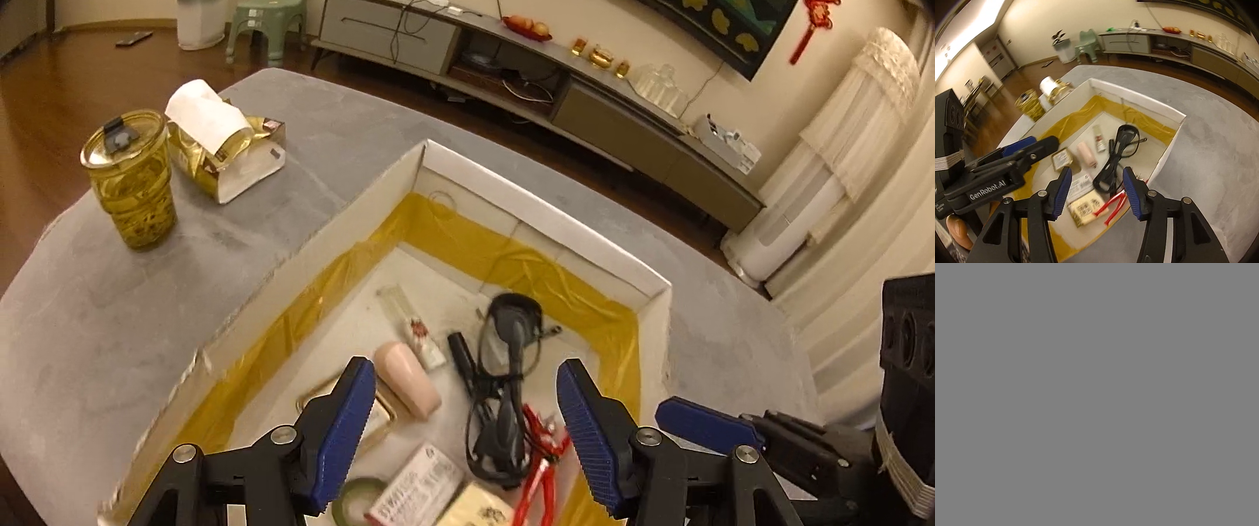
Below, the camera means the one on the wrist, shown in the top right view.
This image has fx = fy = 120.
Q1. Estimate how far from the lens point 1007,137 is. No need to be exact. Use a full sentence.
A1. From the viewpoint of this photo, point 1007,137 is 471 mm away.

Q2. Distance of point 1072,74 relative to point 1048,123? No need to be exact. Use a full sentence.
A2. The direct distance between point 1048,123 and point 1072,74 works out to 457 mm.

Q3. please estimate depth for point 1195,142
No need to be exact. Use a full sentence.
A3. The photo places point 1195,142 at a depth of 234 mm.

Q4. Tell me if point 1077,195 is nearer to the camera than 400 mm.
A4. yep

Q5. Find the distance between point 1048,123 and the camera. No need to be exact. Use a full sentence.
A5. Along the camera's viewing axis, point 1048,123 is 253 mm out.

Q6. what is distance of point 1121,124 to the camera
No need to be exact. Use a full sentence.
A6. Along the camera's viewing axis, point 1121,124 is 321 mm out.

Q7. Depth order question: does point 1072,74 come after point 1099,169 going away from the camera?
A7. yep

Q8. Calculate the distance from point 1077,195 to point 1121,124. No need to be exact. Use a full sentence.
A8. Between point 1077,195 and point 1121,124, the distance is 206 mm.

